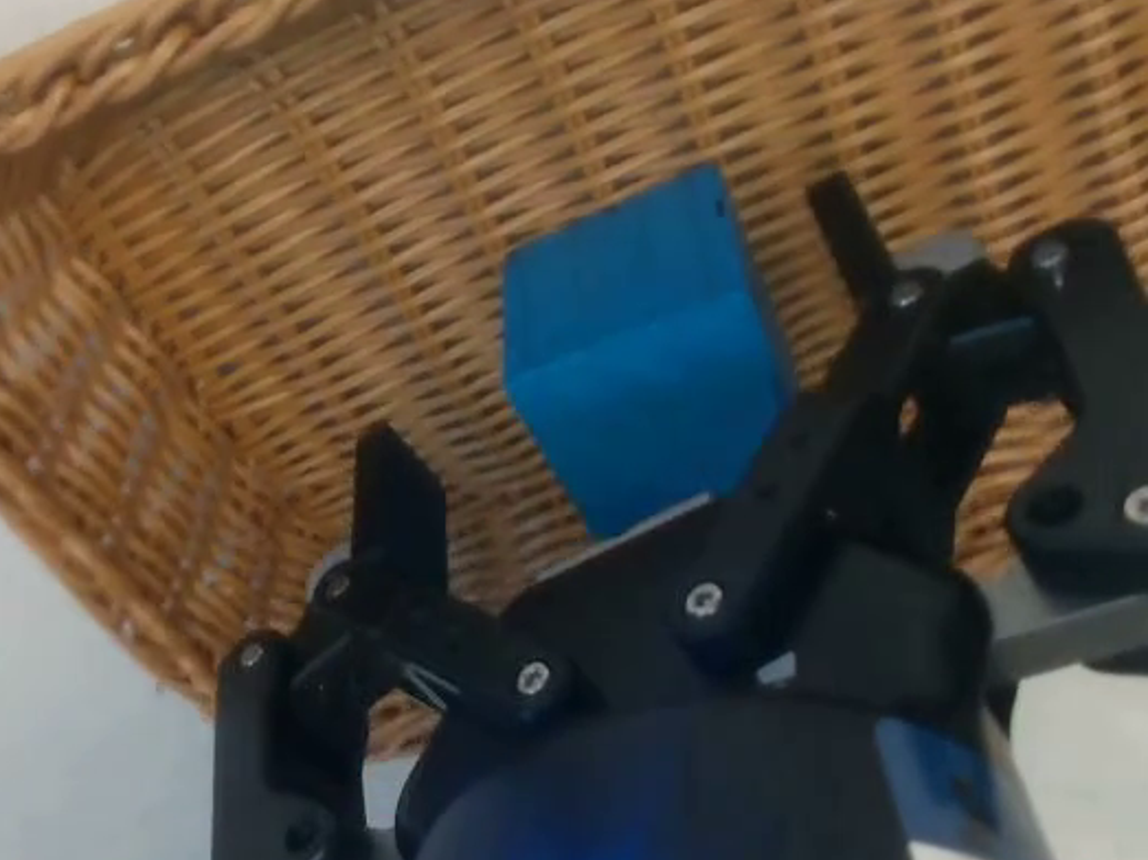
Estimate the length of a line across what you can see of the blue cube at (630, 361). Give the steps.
True size ≈ 5.0 cm
Edges: (516, 407), (768, 306)
Size in the image = √((768 − 516)² + (407 − 306)²) = 271 px
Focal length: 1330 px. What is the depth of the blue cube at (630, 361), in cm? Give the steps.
Distance from the camera = focal length × true size / size in the image = 1330 × 5.0 / 271 = 24.5 cm
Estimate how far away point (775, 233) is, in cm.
29.3
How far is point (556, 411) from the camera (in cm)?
25.8
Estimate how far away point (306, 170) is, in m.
0.289
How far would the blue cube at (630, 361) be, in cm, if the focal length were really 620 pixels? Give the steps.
Distance from the camera = focal length × true size / size in the image = 620 × 5.0 / 271 = 11.4 cm
